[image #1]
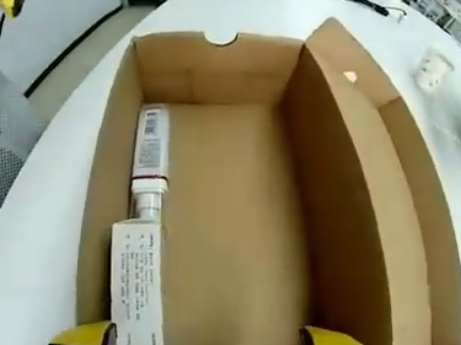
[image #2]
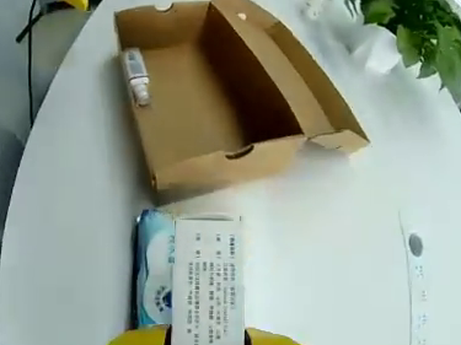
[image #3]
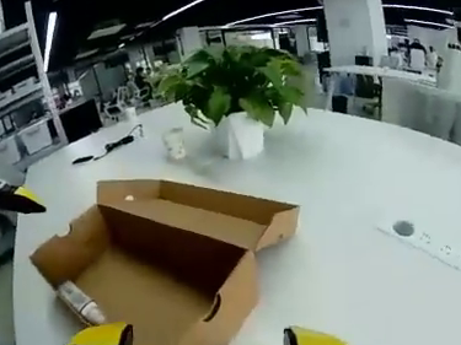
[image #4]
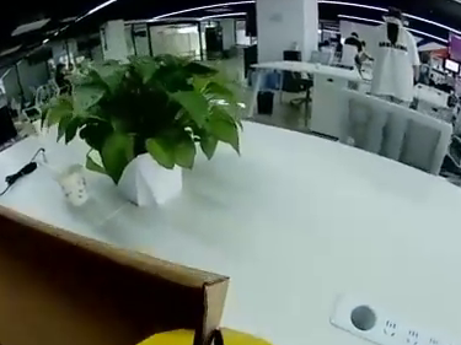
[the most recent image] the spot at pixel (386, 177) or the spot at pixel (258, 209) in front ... The spot at pixel (258, 209).
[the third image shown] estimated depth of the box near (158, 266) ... 14 inches.
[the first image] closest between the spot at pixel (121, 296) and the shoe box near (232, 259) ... The spot at pixel (121, 296).
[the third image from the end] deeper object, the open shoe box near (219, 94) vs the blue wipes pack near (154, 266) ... The open shoe box.
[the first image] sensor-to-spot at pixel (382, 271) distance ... 5 inches.
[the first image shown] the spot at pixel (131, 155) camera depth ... 8 inches.
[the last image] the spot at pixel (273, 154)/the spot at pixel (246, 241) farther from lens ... The spot at pixel (273, 154).
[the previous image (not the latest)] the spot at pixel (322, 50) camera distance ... 205 inches.
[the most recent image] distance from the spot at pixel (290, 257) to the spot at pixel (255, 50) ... 219 inches.
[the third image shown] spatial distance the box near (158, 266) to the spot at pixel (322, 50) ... 241 inches.
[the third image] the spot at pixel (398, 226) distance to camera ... 14 inches.
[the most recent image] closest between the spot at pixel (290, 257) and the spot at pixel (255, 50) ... The spot at pixel (290, 257).
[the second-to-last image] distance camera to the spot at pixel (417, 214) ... 15 inches.
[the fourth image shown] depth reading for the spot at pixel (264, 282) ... 14 inches.
